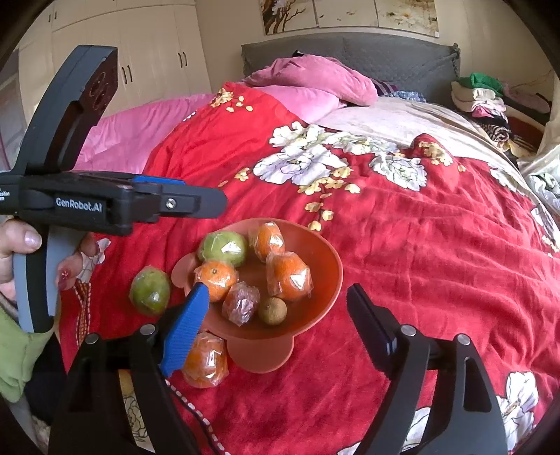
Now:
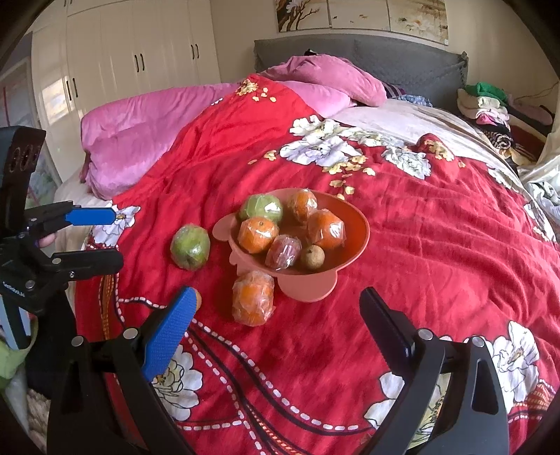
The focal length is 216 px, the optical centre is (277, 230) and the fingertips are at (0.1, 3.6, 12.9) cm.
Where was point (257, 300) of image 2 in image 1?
[201, 367]
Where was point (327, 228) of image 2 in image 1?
[286, 280]
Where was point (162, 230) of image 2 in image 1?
[127, 269]
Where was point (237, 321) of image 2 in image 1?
[188, 383]
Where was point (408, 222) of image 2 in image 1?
[398, 253]
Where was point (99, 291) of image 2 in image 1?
[76, 330]
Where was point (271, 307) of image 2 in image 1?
[222, 372]
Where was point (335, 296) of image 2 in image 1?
[294, 362]
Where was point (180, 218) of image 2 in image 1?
[144, 256]
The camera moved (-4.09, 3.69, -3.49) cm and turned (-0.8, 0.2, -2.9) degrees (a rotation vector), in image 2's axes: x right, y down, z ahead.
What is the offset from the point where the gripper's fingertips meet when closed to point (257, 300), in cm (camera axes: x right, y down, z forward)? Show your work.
Match in image 1: (201, 367)
Lens distortion: too large to triangulate
Depth by eye ~ 15.3 cm
Right of the camera ~ -1.5 cm
Down from the camera ~ 5.1 cm
From the fingertips = (right, down, depth) - fingertips = (-1.5, 5.1, 15.3) - (0.1, 3.6, 12.9) = (-1.6, 1.5, 2.4) cm
Would closing now pinch that exact spot? no
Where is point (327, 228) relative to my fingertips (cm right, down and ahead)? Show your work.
Match in image 1: (286, 280)
Lens distortion: small
Without the rotation = (286, 280) rotated by (0.8, -0.2, 2.9) degrees = (283, 277)
Shift in y = 277 - 228 = 49 px
Pixels from centre = 277 - 230 = 47 px
Depth = (focal length * move down - pixels from centre * move ahead) / shift = (216 * 3.69 - 47 * (-3.49)) / 49 = (797.04 - (-164.03)) / 49 = 961.07 / 49 = 19.6 cm
Right of the camera = (x - centre x) * depth / focal length = (327 - 277) * 19.6 / 216 = 4.5 cm
Down from the camera = (y - centre y) * depth / focal length = (228 - 230) * 19.6 / 216 = -0.2 cm
From the fingertips = (right, down, depth) - fingertips = (4.5, -0.2, 19.6) - (0.1, 3.6, 12.9) = (4.4, -3.8, 6.7) cm
Would closing now pinch that exact spot? no
